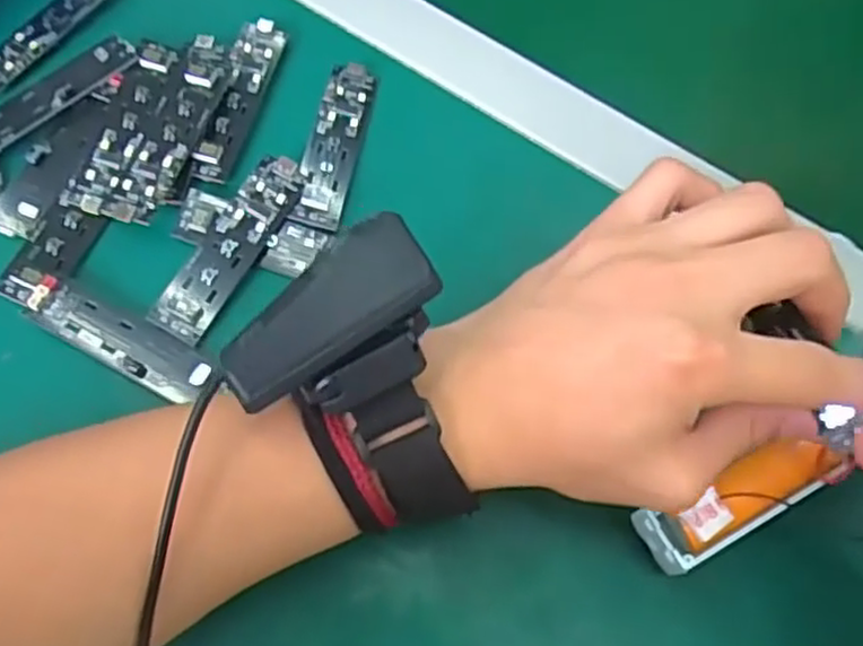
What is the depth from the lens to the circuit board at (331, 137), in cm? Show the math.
Edge pixels: (357, 63), (308, 226)
True span across the view ≈ 8.1 cm
Span in pixels = √((357 - 308)² + (226 - 63)²) = 170 px
Focal length ≈ 790 px
Distance = focal length · true span / span in pixels = 790 · 8.1 / 170 = 37.6 cm
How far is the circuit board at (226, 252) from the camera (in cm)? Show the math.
Edge pixels: (289, 159), (163, 330)
True span across the view ≈ 9.3 cm
Span in pixels = √((289 - 163)² + (330 - 159)²) = 212 px
Distance = focal length · true span / span in pixels = 790 · 9.3 / 212 = 34.7 cm
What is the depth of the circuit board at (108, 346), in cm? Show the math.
Edge pixels: (32, 289), (202, 385)
True span across the view ≈ 8.2 cm
Span in pixels = √((202 - 32)² + (385 - 289)²) = 195 px
Distance = focal length · true span / span in pixels = 790 · 8.2 / 195 = 33.2 cm
